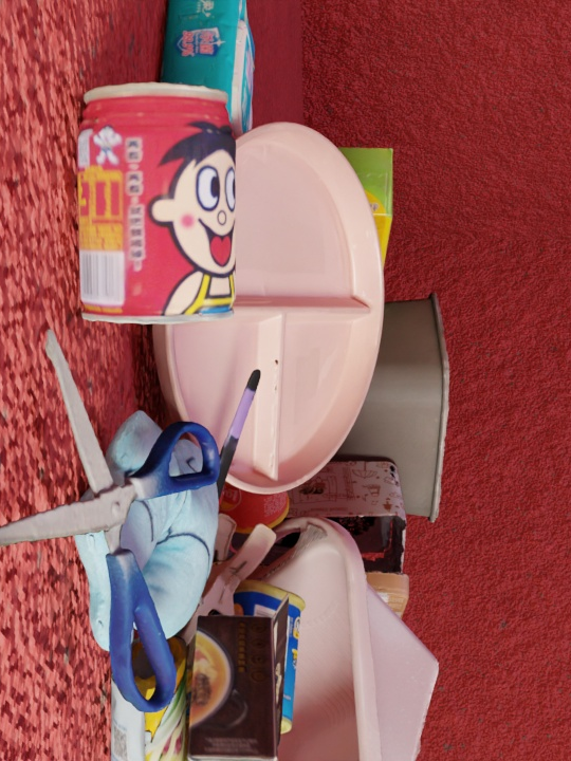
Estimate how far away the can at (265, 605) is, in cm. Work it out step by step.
Opposite edges: (295, 593), (279, 732)
Real size: about 9.2 cm
Apparent size = sqrt((295 - 279)^2 + (732 - 593)^2) = 140 px
Focal length: about 970 px
Distance = focal length * real size / apparent size = 970 * 9.2 / 140 = 63.7 cm
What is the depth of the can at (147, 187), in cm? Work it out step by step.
Opposite edges: (156, 82), (156, 323)
Real size: about 10.1 cm
Apparent size = 323 - 82 = 241 px
Distance = focal length * real size / apparent size = 970 * 10.1 / 241 = 40.7 cm
